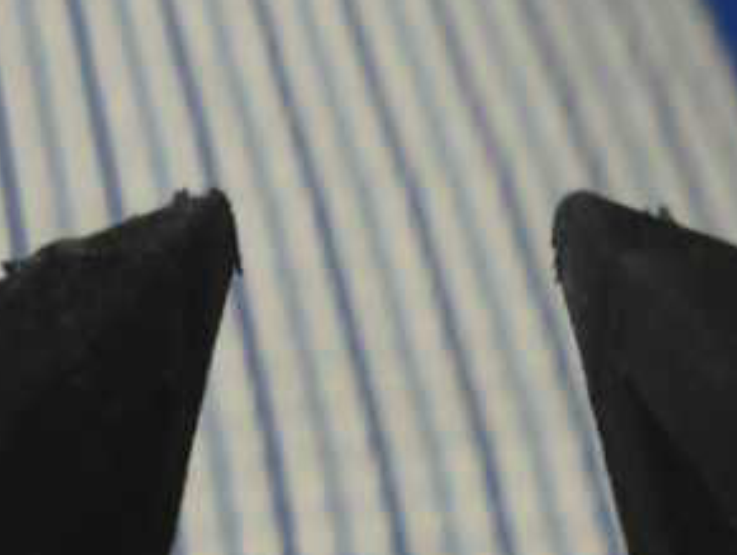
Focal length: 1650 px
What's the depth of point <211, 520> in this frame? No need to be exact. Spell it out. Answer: forty centimetres
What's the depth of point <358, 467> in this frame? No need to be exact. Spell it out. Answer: forty-one centimetres
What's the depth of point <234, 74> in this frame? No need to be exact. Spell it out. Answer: forty-five centimetres
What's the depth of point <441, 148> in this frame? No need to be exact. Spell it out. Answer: forty-five centimetres
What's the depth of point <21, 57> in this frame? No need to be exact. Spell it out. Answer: forty-four centimetres
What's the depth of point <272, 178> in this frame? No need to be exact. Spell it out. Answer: forty-four centimetres
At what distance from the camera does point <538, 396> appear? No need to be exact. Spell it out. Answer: forty-two centimetres
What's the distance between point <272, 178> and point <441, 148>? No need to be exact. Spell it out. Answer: five centimetres
